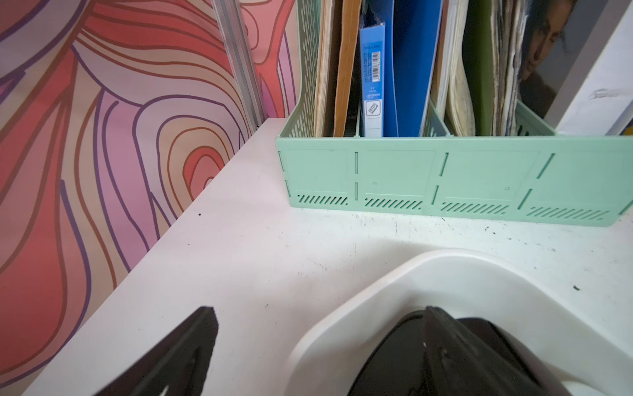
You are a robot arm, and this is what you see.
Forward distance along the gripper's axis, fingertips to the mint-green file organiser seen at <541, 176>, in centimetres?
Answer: 11.4
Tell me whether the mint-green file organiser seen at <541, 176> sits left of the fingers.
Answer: nope
